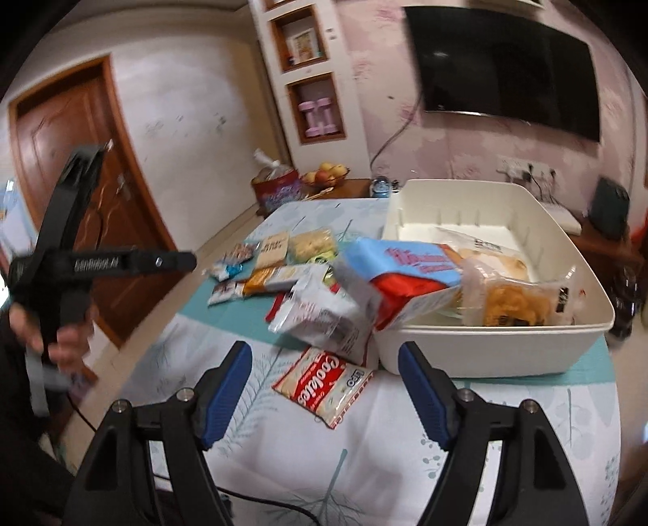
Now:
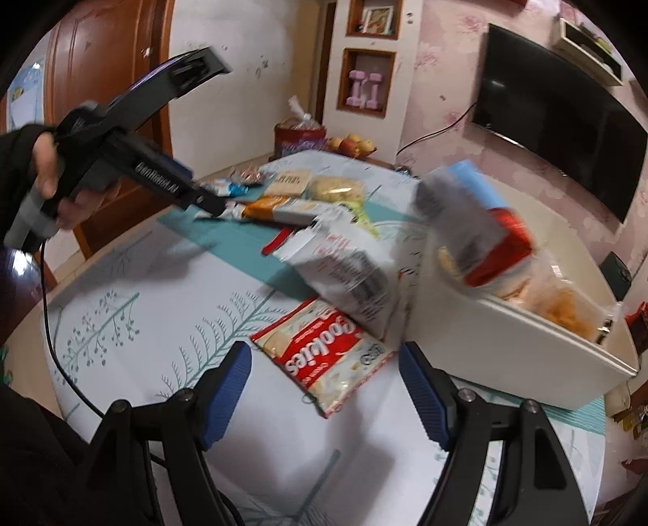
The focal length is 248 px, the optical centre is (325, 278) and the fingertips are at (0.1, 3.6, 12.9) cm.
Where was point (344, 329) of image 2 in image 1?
[332, 365]
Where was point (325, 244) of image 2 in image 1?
[299, 312]
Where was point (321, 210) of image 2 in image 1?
[299, 274]
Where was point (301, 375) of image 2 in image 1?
[308, 404]
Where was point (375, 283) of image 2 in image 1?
[343, 327]
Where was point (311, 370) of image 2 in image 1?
[314, 400]
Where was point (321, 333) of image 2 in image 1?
[316, 372]
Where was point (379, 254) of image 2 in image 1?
[340, 305]
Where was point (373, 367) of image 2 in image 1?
[359, 386]
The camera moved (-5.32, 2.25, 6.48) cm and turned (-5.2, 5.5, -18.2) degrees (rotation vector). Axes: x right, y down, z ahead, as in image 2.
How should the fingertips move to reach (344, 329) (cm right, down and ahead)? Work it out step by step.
Match in image 1: (332, 365)
Lens distortion: small
Corrected for the turn = (332, 365) rotated by (5.2, -5.5, 18.2) degrees = (285, 335)
Disparity in x = 285 - 344 = -59 px
Pixels from centre = 285 - 325 = -40 px
Depth = (focal length × move right - pixels from centre × move ahead) / disparity = (248 × (-5.32) - (-40) × 6.48) / (-59) = (-1319.36 - (-259.2)) / (-59) = -1060.16 / (-59) = 18.0 cm
Right of the camera = (x - centre x) × depth / focal length = (344 - 325) × 18.0 / 248 = 1.4 cm
Down from the camera = (y - centre y) × depth / focal length = (329 - 278) × 18.0 / 248 = 3.7 cm
From the fingertips = (right, down, depth) - fingertips = (1.4, 3.7, 18.0) - (0.1, 3.6, 12.9) = (1.3, 0.1, 5.1) cm
Between the fingers? no
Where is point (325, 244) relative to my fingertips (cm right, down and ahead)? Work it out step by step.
Match in image 1: (299, 312)
Lens distortion: small
Corrected for the turn = (299, 312) rotated by (5.2, -5.5, 18.2) degrees = (269, 276)
Disparity in x = 269 - 325 = -56 px
Pixels from centre = 269 - 325 = -56 px
Depth = (focal length × move right - pixels from centre × move ahead) / disparity = (248 × (-5.32) - (-56) × 6.48) / (-56) = (-1319.36 - (-362.88)) / (-56) = -956.48 / (-56) = 17.1 cm
Right of the camera = (x - centre x) × depth / focal length = (325 - 325) × 17.1 / 248 = 0.0 cm
Down from the camera = (y - centre y) × depth / focal length = (244 - 278) × 17.1 / 248 = -2.3 cm
From the fingertips = (right, down, depth) - fingertips = (0.0, -2.3, 17.1) - (0.1, 3.6, 12.9) = (-0.1, -5.9, 4.2) cm
Between the fingers? no
